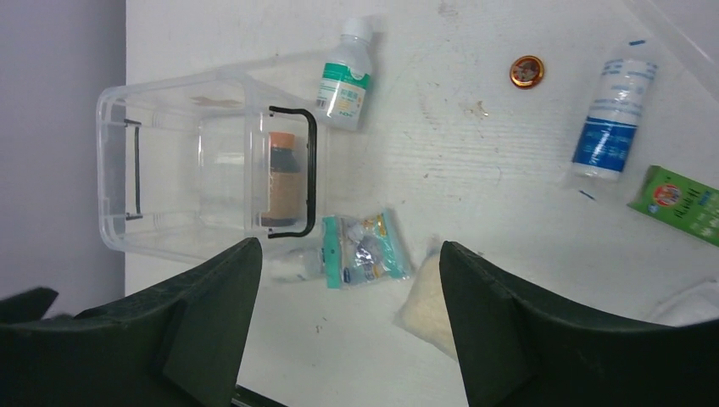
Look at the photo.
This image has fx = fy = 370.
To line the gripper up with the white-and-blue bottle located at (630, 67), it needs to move 0.190 m to the right.
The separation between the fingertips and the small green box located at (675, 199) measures 0.244 m.
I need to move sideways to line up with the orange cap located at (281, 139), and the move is 0.078 m to the left.
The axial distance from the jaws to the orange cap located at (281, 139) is 0.225 m.
